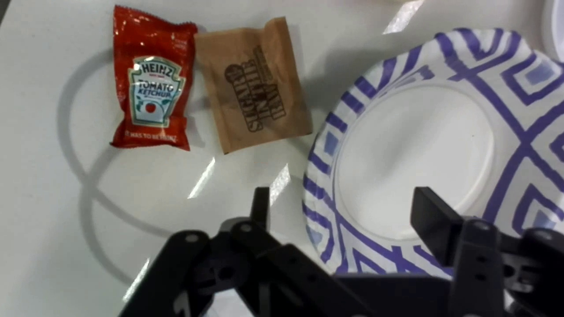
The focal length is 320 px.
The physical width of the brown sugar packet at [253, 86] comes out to 4.8 cm.
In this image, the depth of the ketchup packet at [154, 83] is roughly 16.2 cm.
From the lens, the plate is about 20.2 cm away.
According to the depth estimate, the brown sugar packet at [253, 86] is 16.3 cm from the camera.
